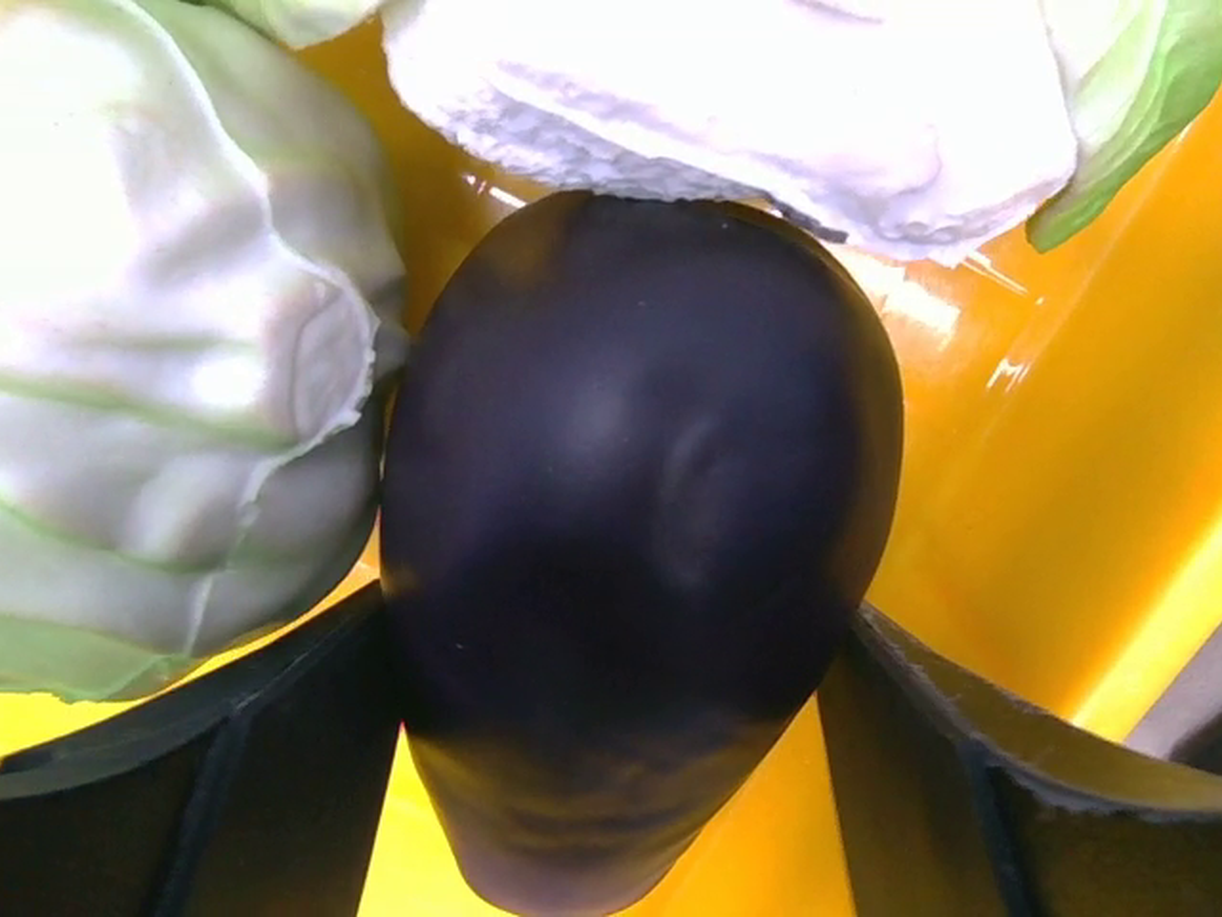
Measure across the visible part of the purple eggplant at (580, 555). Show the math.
True size ≈ 6.1 cm
Edges: (383, 541), (868, 577)
Size in pixels = √((868 − 383)² + (577 − 541)²) = 486 px
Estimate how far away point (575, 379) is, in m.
0.09
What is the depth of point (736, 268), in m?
0.09
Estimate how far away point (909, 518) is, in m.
0.17
